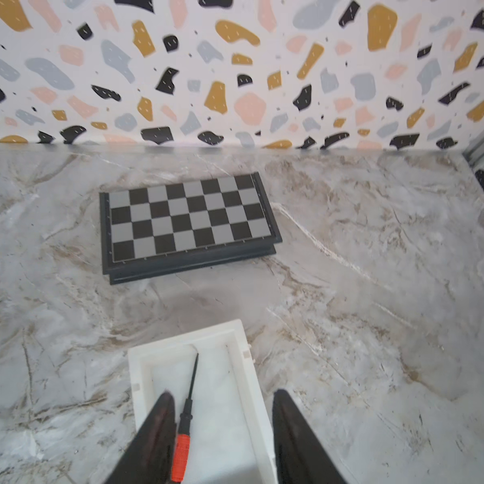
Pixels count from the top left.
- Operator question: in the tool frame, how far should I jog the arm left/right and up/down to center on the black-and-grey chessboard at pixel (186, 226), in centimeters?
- 4.9 cm left and 5.4 cm down.
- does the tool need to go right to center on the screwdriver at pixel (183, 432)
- Nope.
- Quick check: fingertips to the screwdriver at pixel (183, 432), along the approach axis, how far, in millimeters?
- 120 mm.
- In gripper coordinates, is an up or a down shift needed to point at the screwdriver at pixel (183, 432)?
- Down.
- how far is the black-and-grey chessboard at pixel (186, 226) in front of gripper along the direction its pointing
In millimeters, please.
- 298 mm.
